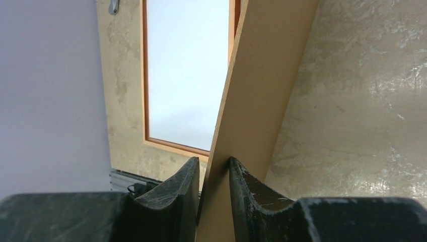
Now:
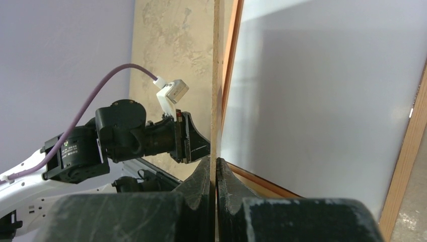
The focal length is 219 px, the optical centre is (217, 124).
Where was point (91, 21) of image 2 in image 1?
[56, 46]
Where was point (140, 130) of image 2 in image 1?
moved
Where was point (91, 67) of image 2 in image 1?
[63, 92]
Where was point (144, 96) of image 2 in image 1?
[121, 111]
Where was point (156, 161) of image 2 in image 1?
[145, 171]
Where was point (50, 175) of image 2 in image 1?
moved
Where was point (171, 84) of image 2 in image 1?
moved
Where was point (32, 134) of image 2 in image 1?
[10, 168]
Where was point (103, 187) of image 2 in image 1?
hidden
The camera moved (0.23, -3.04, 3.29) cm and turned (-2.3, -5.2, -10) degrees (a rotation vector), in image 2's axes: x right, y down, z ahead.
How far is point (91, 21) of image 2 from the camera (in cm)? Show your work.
Same point in image 1: (56, 46)
Lens distortion: small
Corrected for the turn = (56, 46) rotated by (2.3, 5.2, 10) degrees = (98, 17)
Shift in x = 98 - 91 = 7 px, too small to triangulate
Depth by eye ≈ 74.6 cm
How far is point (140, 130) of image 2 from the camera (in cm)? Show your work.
Same point in image 1: it moved, so can't triangulate
Depth by eye ≈ 32.9 cm
